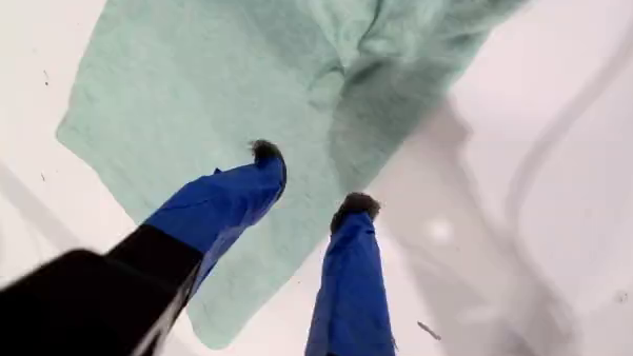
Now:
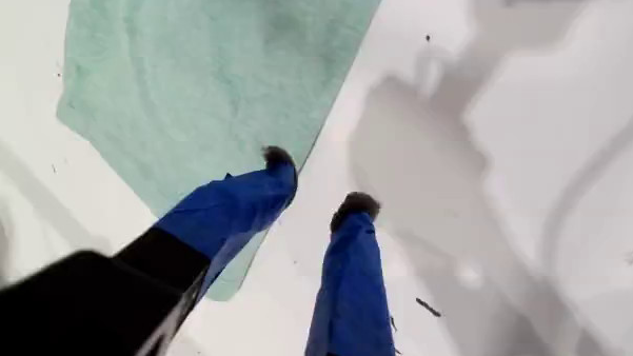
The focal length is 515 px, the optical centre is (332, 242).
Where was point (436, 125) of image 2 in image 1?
[440, 162]
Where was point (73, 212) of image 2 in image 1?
[66, 221]
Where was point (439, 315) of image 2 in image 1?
[439, 338]
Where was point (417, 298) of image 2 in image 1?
[418, 321]
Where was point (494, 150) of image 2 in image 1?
[496, 188]
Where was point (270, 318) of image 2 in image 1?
[272, 333]
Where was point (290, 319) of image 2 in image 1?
[292, 335]
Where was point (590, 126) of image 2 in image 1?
[588, 173]
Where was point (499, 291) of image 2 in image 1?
[497, 318]
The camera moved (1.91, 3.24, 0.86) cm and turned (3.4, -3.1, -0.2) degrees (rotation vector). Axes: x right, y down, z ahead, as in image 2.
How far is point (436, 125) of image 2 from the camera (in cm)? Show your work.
Match in image 1: (440, 162)
Lens distortion: small
With the camera's turn undone = (440, 162) rotated by (-3.4, 3.1, 0.2) degrees = (469, 193)
Disparity in y = 193 - 125 = 68 px
Pixels from centre = 193 - 242 = -49 px
Depth = (focal length * move down - pixels from centre * move ahead) / disparity = (515 * 3.24 - (-49) * 0.86) / 68 = (1668.6 - (-42.14)) / 68 = 1710.74 / 68 = 25.2 cm
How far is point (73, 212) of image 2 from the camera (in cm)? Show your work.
Match in image 1: (66, 221)
Lens distortion: small
With the camera's turn undone = (66, 221) rotated by (-3.4, 3.1, 0.2) degrees = (101, 251)
Disparity in y = 251 - 212 = 39 px
Pixels from centre = 251 - 242 = 9 px
Depth = (focal length * move down - pixels from centre * move ahead) / disparity = (515 * 3.24 - 9 * 0.86) / 39 = (1668.6 - 7.74) / 39 = 1660.86 / 39 = 42.6 cm
